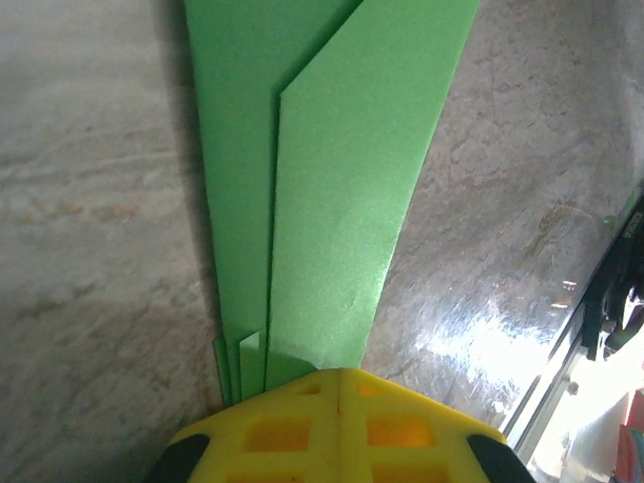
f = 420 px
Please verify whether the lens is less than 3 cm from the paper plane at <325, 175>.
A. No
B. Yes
A. No
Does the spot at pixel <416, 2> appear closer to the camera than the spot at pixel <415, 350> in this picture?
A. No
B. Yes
B. Yes
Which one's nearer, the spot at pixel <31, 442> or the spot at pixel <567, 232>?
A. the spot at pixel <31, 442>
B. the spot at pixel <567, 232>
A. the spot at pixel <31, 442>
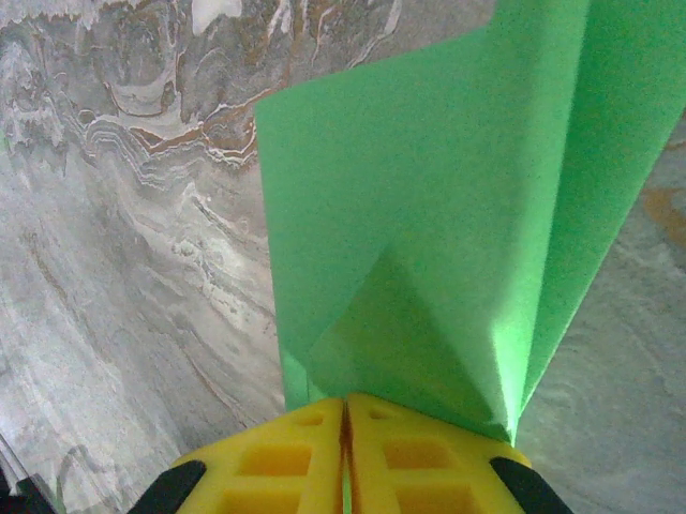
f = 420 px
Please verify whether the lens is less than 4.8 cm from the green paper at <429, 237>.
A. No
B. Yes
A. No
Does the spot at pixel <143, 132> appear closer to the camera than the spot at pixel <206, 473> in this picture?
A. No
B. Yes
A. No
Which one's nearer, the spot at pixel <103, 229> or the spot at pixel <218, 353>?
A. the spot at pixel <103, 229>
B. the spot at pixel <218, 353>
B. the spot at pixel <218, 353>
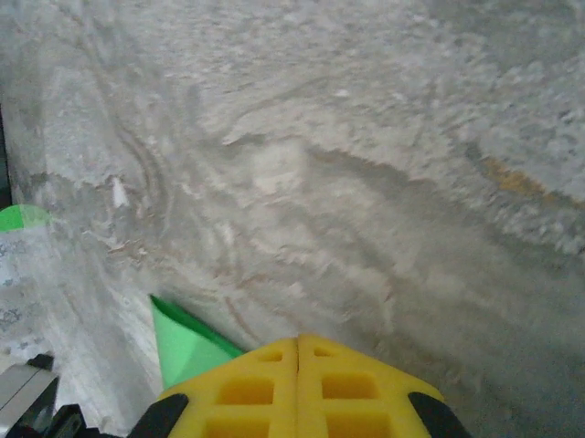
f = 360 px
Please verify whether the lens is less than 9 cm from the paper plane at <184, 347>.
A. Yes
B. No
B. No
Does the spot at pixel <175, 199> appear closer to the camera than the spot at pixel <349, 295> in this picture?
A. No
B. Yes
A. No
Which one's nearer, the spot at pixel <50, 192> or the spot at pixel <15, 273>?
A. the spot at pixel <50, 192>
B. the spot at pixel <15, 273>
A. the spot at pixel <50, 192>
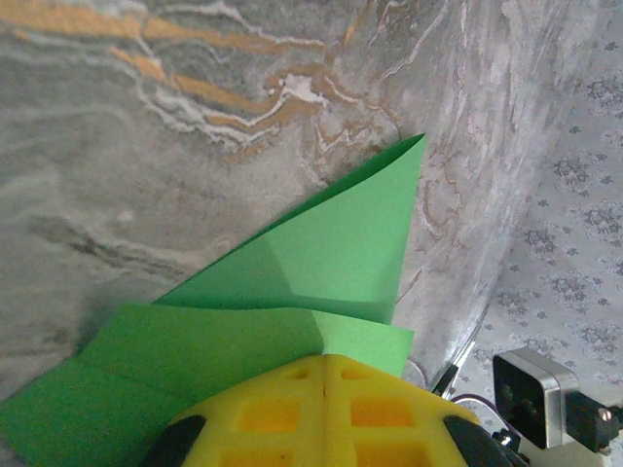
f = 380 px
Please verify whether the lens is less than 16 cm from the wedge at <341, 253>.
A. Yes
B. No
A. Yes
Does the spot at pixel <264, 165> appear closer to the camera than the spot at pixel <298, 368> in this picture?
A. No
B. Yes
B. Yes
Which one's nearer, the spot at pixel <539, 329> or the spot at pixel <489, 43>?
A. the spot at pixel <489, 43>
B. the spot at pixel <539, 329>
A. the spot at pixel <489, 43>
